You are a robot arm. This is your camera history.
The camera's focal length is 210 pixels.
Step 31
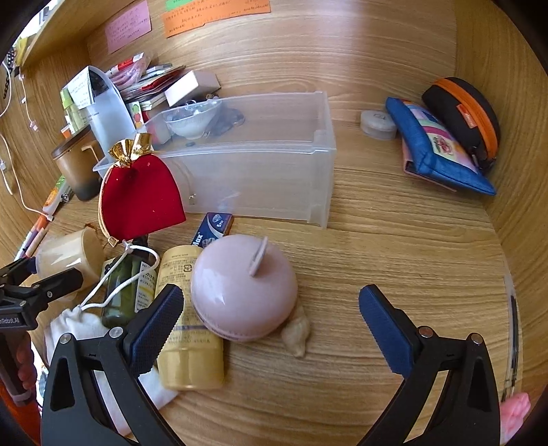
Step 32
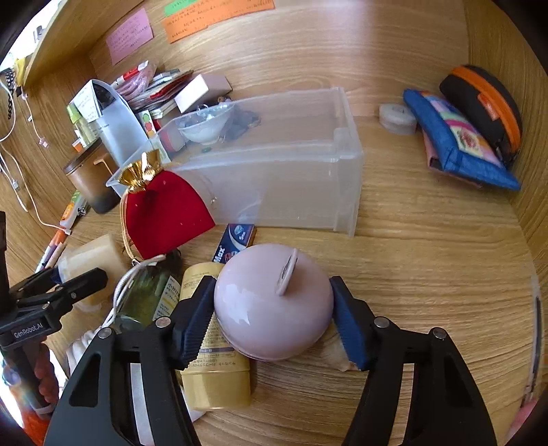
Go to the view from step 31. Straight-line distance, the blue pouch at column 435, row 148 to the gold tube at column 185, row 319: 0.267 metres.
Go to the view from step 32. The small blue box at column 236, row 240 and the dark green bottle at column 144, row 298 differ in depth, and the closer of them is the dark green bottle.
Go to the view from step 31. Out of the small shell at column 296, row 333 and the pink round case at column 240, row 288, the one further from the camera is the small shell.
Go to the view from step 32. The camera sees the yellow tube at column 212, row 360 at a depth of 0.101 metres.
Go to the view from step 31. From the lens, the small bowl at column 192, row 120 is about 0.285 metres away.
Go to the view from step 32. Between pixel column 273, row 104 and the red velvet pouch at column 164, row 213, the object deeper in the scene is pixel column 273, row 104.
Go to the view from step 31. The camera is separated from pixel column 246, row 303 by 0.097 metres.
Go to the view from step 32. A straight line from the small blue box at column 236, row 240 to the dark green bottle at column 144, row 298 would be 0.091 metres long.
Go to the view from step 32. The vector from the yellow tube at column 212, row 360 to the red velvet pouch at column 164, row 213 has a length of 0.119 metres.
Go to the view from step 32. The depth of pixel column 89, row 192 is 0.253 metres.
